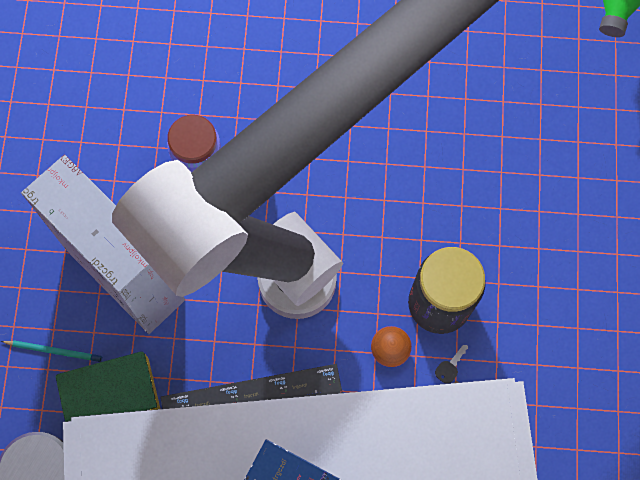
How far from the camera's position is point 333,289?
4.140ft

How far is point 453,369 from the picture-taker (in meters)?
1.26

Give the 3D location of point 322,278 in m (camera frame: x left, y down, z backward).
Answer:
(-0.003, 0.042, -1.177)

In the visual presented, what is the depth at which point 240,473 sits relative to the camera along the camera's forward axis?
2.932 feet

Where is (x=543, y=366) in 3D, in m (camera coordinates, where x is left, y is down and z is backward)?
(-0.266, 0.151, -1.270)

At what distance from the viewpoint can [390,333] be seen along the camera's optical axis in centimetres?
123.4

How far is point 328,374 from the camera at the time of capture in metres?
1.18

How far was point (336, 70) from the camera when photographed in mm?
856

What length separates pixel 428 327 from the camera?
1257 mm

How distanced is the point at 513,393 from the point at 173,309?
50.0cm

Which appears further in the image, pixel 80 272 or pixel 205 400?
pixel 80 272

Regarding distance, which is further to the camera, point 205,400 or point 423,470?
point 205,400

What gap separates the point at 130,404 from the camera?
3.983 feet

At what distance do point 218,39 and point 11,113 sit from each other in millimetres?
280

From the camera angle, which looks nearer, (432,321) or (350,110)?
(350,110)

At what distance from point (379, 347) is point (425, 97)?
342 mm

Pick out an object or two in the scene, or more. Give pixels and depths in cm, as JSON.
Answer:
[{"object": "ball", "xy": [391, 346], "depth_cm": 122.7}, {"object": "sponge", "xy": [108, 387], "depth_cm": 121.9}]

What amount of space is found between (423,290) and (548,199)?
0.26m
